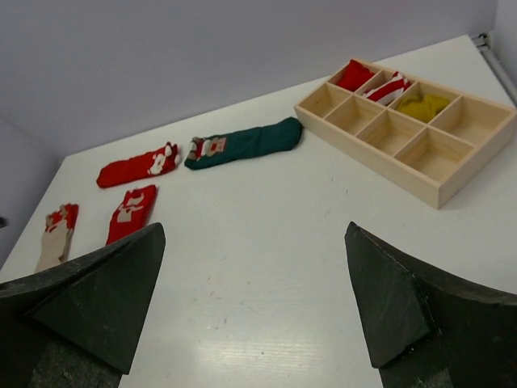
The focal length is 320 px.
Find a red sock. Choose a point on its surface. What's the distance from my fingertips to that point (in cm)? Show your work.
Where the fingertips would meet: at (253, 231), depth: about 14.9 cm
Red sock: at (356, 74), depth: about 59.9 cm
Ahead = object depth - fingertip depth = 59.9 - 14.9 = 45.0 cm
Right of the fingertips: about 17.9 cm
Down from the fingertips: about -24.1 cm
Distance = sqrt(ahead^2 + right^2 + down^2) = sqrt(45.0^2 + 17.9^2 + (-24.1)^2) = 54.1 cm
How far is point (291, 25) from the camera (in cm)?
62.8
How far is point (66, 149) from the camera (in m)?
0.962
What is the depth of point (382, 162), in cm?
47.6
